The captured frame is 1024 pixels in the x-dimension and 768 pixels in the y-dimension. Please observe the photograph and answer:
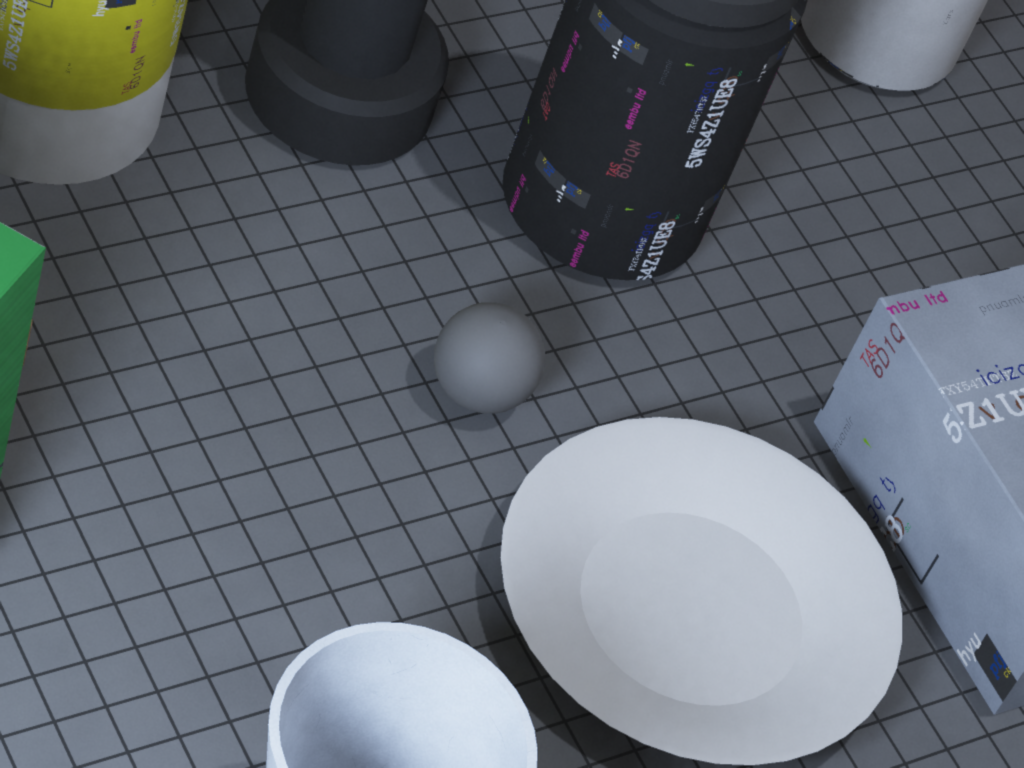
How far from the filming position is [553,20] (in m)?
1.23

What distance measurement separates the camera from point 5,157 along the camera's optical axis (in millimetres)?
1102

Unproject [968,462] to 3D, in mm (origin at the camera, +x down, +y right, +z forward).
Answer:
(27, 157, 1048)

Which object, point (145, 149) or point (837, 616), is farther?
point (145, 149)

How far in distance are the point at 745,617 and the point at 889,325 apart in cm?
11.5

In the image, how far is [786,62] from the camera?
1250mm

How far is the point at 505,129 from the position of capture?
46.70 inches

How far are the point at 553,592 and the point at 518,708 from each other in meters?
0.12

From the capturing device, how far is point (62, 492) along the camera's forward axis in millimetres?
1027

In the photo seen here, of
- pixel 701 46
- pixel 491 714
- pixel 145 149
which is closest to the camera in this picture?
pixel 491 714

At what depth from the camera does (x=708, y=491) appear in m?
1.09

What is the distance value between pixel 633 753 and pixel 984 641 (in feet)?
0.45

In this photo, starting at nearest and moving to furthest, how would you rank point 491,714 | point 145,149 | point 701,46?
point 491,714 < point 701,46 < point 145,149

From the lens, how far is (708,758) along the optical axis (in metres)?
1.00

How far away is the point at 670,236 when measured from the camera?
1130 millimetres

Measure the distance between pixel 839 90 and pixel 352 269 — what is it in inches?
9.59

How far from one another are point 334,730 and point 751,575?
189 millimetres

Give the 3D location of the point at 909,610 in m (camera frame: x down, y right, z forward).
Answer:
(0.081, 0.142, 1.086)

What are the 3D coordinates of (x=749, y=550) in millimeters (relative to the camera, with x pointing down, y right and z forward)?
(59, 84, 1080)

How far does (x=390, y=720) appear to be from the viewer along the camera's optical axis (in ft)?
3.14

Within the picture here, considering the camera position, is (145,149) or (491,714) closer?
(491,714)

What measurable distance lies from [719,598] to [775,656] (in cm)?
2.9
